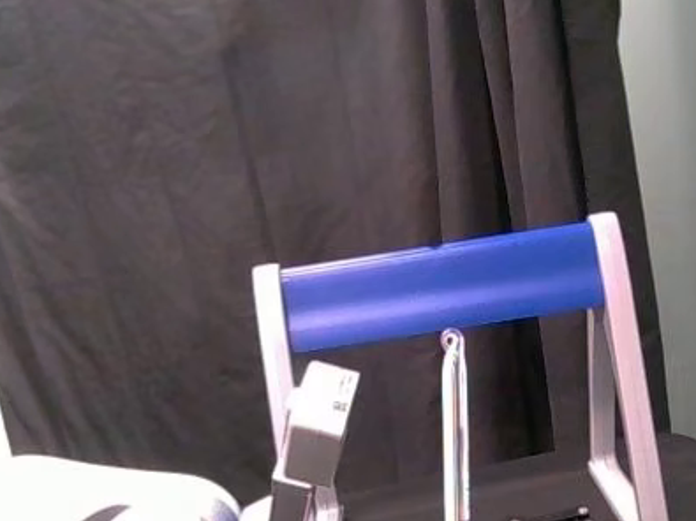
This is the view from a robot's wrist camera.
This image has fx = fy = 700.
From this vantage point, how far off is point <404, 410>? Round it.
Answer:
Approximately 4 ft
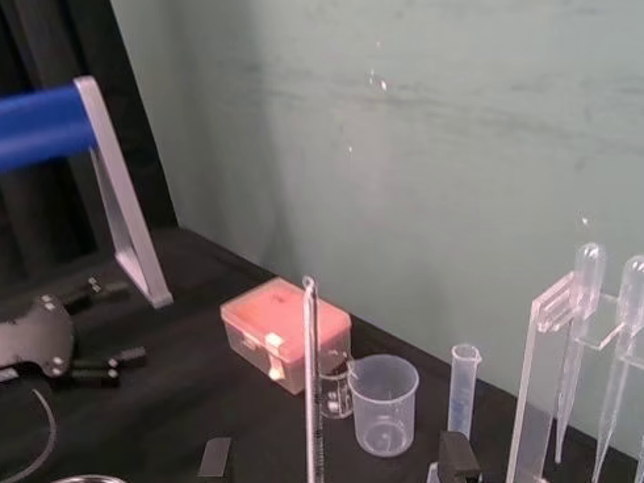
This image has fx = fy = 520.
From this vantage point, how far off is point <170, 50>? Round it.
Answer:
Approximately 4 ft
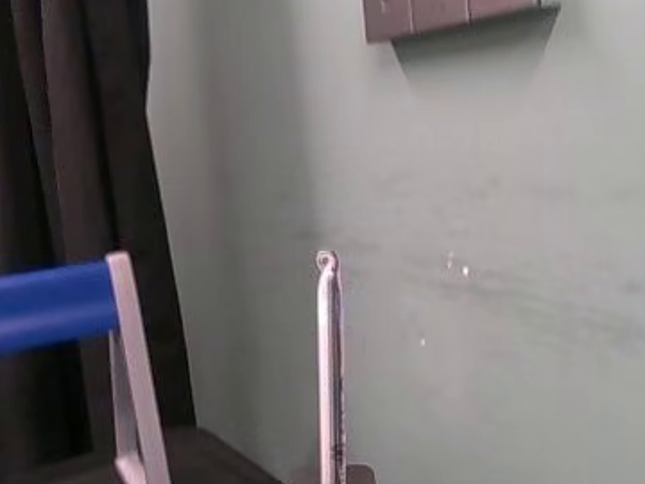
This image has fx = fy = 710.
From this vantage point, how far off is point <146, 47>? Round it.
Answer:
Approximately 4 ft
